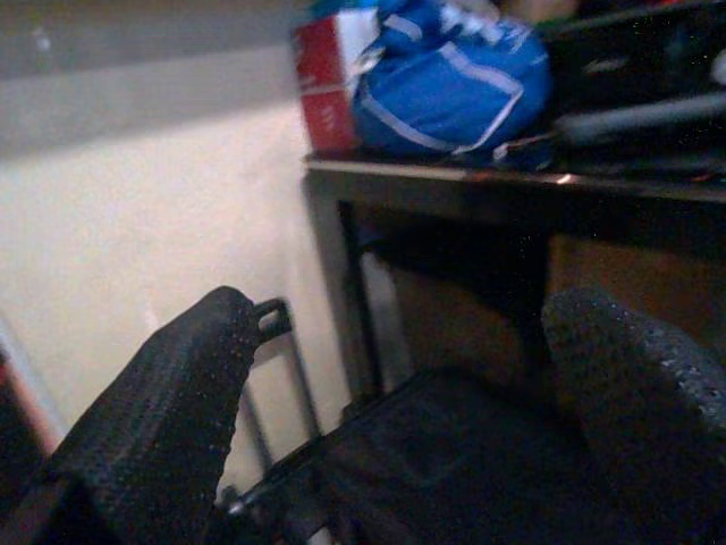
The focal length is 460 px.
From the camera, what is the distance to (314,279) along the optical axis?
3.000ft

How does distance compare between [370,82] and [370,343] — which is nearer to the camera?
[370,82]

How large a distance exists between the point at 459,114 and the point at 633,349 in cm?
56.9

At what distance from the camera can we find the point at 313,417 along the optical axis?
36.70 inches

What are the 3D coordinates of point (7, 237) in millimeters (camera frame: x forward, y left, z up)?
(621, 486, 43)

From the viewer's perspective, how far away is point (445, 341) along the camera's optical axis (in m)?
0.941

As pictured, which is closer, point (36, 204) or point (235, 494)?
point (36, 204)

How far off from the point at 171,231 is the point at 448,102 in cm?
47.1

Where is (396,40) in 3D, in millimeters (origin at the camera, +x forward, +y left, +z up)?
(654, -43, 326)

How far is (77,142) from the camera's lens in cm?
64.8

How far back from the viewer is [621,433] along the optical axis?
0.251ft

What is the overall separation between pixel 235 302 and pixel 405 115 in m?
0.572

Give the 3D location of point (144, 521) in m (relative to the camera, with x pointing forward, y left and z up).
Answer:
(0.059, 0.029, -0.033)

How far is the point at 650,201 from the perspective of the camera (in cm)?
42.0

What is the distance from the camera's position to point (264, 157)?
814 mm

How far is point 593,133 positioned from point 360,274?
1.574ft

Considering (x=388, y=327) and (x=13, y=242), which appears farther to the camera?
(x=388, y=327)

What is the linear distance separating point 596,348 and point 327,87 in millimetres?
767

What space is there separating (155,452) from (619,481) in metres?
0.074

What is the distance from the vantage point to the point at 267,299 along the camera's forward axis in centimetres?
86.1

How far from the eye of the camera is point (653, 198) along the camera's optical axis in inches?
16.42
